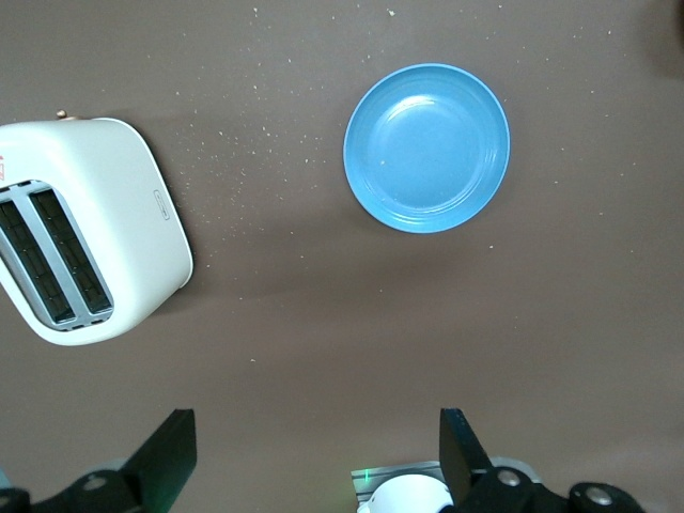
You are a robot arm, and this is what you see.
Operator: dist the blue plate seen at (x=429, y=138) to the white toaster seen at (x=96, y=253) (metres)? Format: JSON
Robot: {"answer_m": 0.385}
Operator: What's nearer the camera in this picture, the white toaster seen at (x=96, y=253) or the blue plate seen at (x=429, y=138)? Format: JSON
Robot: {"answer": "white toaster"}
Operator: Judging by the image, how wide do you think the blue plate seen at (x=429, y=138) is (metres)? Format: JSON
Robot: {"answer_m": 0.197}
